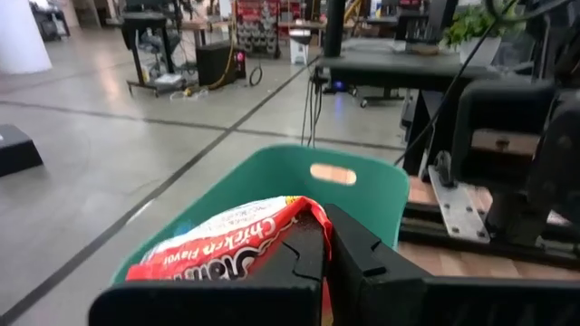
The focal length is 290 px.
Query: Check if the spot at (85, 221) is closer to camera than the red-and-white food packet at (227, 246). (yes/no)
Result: No
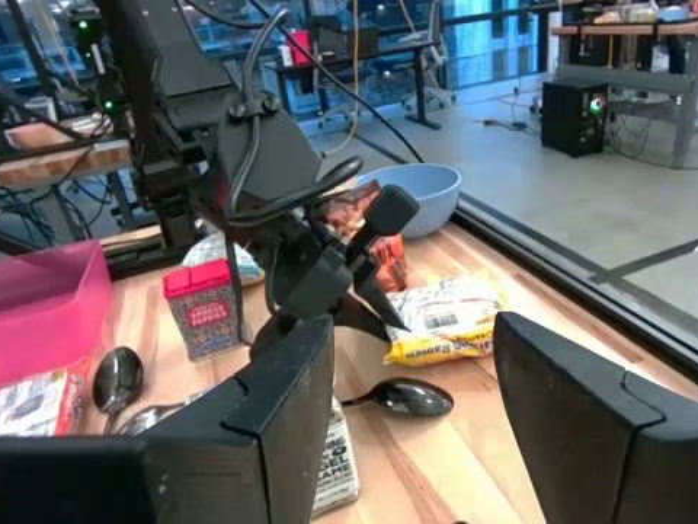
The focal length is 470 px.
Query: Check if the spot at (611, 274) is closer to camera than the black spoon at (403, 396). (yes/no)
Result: No
